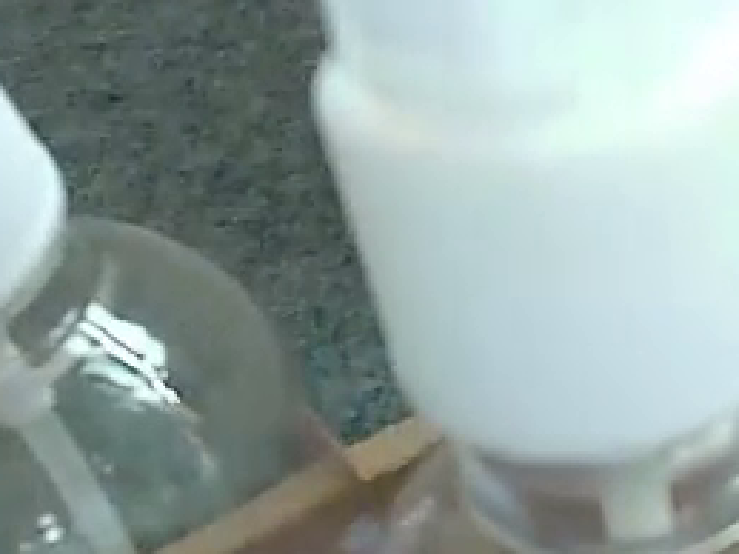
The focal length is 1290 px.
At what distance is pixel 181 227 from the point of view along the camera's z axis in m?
0.260

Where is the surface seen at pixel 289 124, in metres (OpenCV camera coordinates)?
(-0.016, -0.031, 0.275)

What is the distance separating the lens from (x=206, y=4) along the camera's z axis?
313mm

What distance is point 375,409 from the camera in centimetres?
21.3

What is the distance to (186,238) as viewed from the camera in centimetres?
25.7

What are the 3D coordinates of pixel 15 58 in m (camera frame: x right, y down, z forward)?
(-0.080, -0.049, 0.316)

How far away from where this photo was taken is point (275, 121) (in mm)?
277

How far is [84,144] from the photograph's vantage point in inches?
11.28

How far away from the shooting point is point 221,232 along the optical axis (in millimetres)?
256

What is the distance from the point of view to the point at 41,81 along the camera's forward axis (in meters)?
0.307

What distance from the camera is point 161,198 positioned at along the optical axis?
10.52 inches
